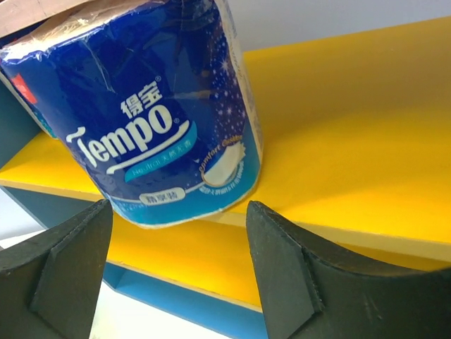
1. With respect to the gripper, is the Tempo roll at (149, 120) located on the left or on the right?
Left.
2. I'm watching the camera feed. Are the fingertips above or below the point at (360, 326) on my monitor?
Above.
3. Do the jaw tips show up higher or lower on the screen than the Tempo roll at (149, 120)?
Lower.
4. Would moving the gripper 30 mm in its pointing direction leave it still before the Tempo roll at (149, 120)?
Nope.
